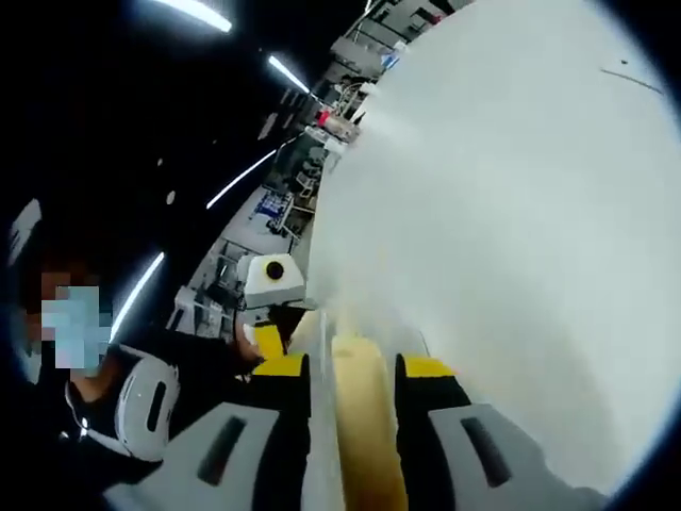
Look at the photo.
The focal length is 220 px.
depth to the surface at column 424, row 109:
34.2cm
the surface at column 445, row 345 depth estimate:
14.3cm
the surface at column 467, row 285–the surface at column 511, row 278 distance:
3.6cm
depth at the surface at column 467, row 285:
14.7cm
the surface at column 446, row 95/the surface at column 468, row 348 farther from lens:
the surface at column 446, row 95
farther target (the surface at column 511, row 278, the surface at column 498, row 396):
the surface at column 511, row 278
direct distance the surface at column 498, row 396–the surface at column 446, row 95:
41.0cm
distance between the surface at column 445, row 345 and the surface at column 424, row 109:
40.6cm
